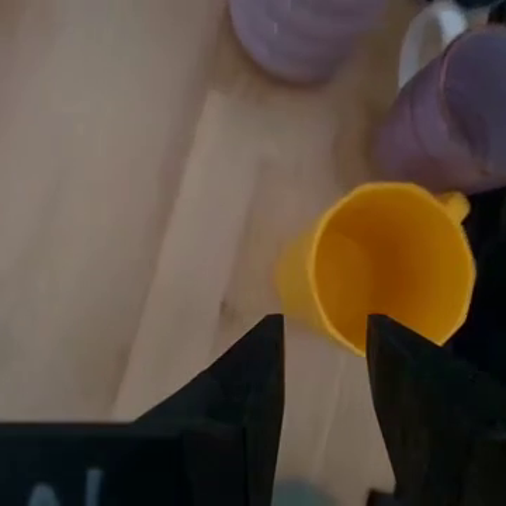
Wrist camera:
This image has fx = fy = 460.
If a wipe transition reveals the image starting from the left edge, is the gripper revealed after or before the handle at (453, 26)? before
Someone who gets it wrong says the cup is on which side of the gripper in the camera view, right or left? left
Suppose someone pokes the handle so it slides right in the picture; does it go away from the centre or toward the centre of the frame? away from the centre
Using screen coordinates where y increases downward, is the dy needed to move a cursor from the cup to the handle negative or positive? negative
